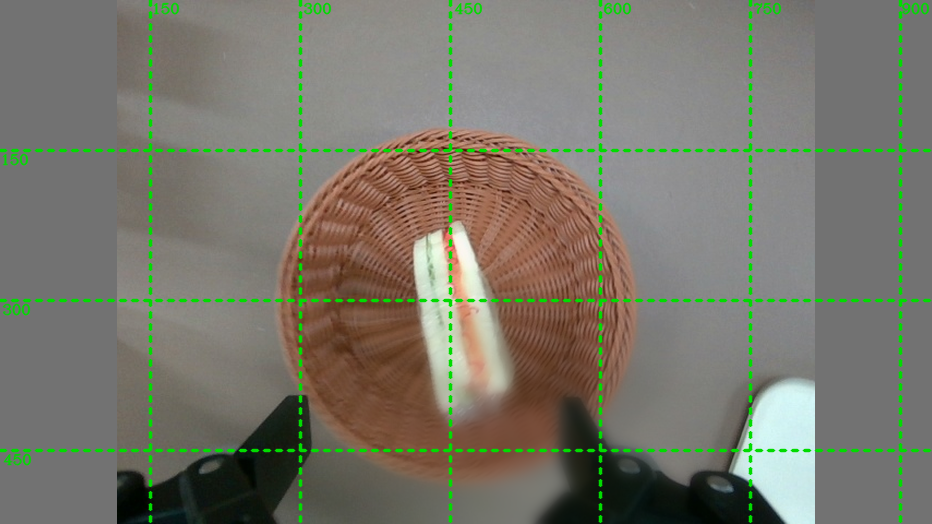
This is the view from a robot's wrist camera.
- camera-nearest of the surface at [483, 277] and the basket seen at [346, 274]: The surface at [483, 277].
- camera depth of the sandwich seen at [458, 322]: 30 cm.
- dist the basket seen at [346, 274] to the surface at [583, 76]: 27 cm.
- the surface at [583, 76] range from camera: 37 cm.
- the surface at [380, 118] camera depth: 38 cm.
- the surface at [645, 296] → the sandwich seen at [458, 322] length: 19 cm.
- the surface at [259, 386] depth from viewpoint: 42 cm.
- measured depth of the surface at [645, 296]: 39 cm.
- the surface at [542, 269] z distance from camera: 37 cm.
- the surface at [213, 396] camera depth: 42 cm.
